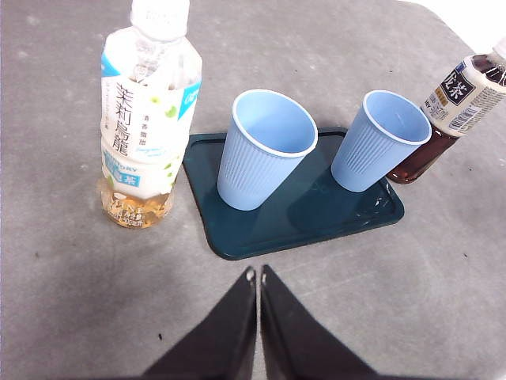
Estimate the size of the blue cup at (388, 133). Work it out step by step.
Real size ≈ 12.2 cm
Edges: (360, 190), (406, 99)
Size in the image = √((406 − 360)² + (190 − 99)²) = 102 px
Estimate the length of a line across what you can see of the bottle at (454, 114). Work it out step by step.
Real size ≈ 6.1 cm
Edges: (432, 93), (469, 129)
Size in the image = √((469 − 432)² + (129 − 93)²) = 52 px
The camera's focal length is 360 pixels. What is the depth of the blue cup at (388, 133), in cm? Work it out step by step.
Distance from the camera = focal length × real size / size in the image = 360 × 12.2 / 102 = 43.1 cm
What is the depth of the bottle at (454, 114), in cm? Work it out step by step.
Distance from the camera = focal length × real size / size in the image = 360 × 6.1 / 52 = 42.2 cm
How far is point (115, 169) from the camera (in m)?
0.28
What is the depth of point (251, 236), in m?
0.37
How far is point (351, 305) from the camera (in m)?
0.37
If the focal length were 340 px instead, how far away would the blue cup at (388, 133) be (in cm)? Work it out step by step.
Distance from the camera = focal length × real size / size in the image = 340 × 12.2 / 102 = 40.7 cm
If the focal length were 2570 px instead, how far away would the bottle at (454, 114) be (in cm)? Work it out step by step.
Distance from the camera = focal length × real size / size in the image = 2570 × 6.1 / 52 = 301.5 cm
